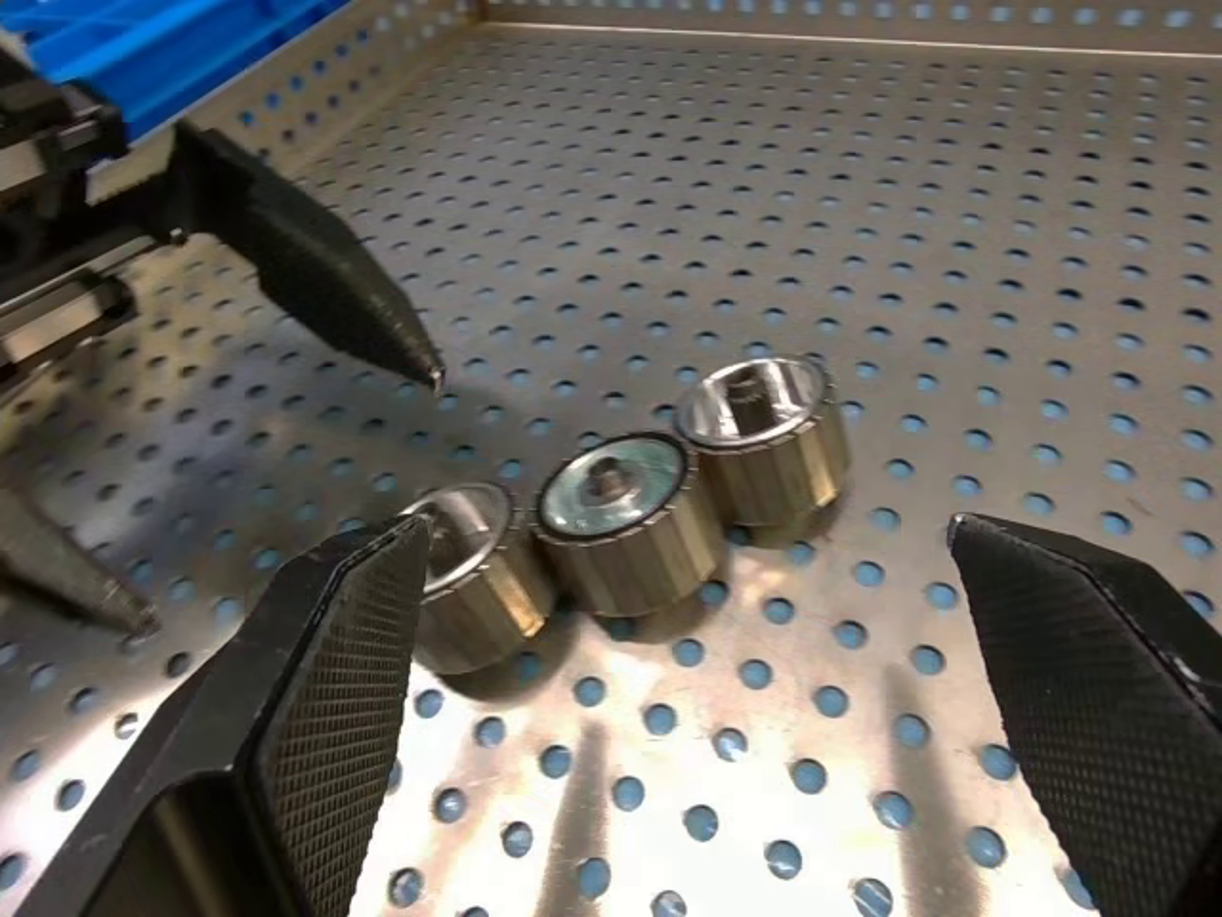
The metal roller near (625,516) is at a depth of 15 cm.
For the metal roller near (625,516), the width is 3 cm.
